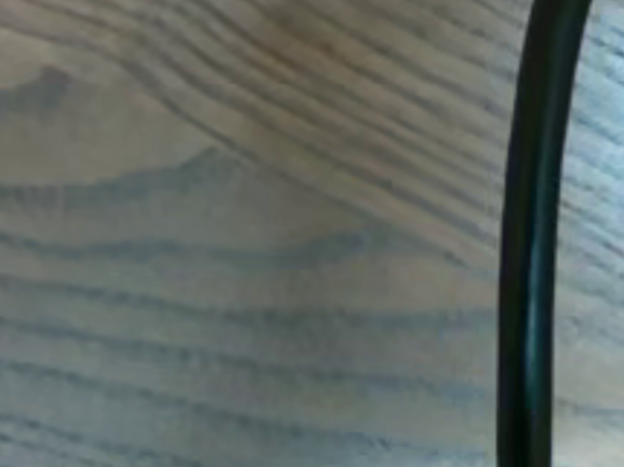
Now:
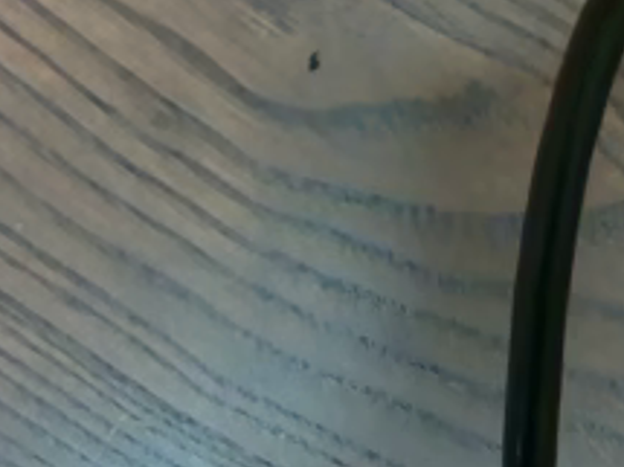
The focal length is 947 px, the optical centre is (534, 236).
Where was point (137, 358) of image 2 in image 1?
out of view
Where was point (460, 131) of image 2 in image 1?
[42, 113]
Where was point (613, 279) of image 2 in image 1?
[212, 223]
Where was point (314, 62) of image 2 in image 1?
out of view
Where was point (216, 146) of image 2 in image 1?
out of view
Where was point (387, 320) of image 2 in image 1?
[16, 297]
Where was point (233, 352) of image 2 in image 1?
out of view
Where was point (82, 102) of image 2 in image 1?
out of view
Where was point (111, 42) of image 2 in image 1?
out of view
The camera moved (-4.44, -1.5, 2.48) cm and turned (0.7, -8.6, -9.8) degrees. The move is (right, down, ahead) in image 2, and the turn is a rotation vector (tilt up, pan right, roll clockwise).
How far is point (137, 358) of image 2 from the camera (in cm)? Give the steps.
In image 1: out of view, so can't triangulate
Estimated depth ≈ 16.8 cm
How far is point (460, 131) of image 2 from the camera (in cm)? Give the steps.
In image 1: (42, 113)
Lens distortion: small
Corrected for the turn = (42, 113) rotated by (-0.7, 8.6, 9.8) degrees = (235, 67)
Disparity in x = 235 - 460 = -225 px
Pixels from centre = 235 - 534 = -299 px
Depth = (focal length × move right - pixels from centre × move ahead) / disparity = (947 × (-4.44) - (-299) × 2.48) / (-225) = (-4204.68 - (-741.52)) / (-225) = -3463.16 / (-225) = 15.4 cm
